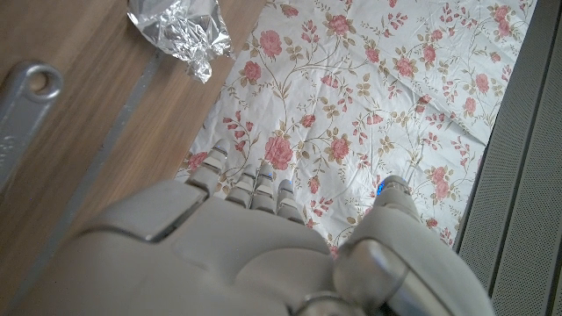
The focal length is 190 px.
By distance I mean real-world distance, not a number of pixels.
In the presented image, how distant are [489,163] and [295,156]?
1317 mm

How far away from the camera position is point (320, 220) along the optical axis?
0.55 meters

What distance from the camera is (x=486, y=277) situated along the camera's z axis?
1.04 metres

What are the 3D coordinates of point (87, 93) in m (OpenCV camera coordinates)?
(-0.160, -0.053, 0.158)

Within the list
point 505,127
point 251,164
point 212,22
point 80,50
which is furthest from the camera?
point 505,127

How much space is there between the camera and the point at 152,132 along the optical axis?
10.87 inches

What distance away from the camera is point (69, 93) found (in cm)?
14.5

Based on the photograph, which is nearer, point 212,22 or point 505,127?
point 212,22

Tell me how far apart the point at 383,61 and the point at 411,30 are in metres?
0.14

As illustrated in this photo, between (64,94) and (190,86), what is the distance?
0.655 feet

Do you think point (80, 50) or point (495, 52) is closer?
point (80, 50)

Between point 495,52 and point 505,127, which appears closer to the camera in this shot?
point 495,52

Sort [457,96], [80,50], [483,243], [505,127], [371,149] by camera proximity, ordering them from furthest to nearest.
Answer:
[505,127], [483,243], [457,96], [371,149], [80,50]

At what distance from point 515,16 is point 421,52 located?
42.3 cm

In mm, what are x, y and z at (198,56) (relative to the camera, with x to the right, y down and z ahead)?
(-101, -118, 230)

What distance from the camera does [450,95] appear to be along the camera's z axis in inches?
25.71

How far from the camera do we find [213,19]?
0.25 meters

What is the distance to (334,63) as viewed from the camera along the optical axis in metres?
0.57

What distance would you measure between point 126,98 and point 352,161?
524mm

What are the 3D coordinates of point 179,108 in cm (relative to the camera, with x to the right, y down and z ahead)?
(-17.4, -8.6, 32.2)

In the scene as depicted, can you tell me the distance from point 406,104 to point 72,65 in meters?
0.74

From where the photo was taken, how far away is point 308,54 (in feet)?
1.82

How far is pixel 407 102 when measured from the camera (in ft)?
2.06
